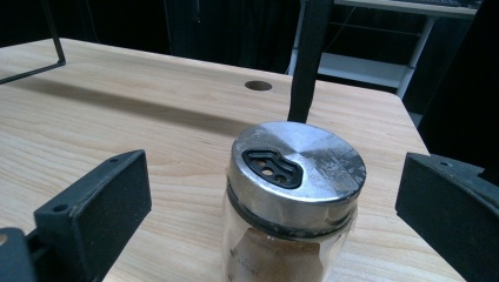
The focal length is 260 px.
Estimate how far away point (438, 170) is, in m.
0.07
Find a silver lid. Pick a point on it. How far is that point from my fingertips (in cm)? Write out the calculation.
Where the fingertips would meet: pixel (269, 155), depth ≈ 11.2 cm
Silver lid: pixel (297, 168), depth ≈ 9.6 cm
Ahead = object depth - fingertip depth = 9.6 - 11.2 = -1.6 cm
Right of the fingertips ≈ 0.9 cm
Down from the fingertips ≈ 0.4 cm
Total distance = √(ahead² + right² + down²) = √((-1.6)² + 0.9² + 0.4²) = 1.9 cm
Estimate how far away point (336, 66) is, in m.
1.76
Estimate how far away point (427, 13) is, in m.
1.22
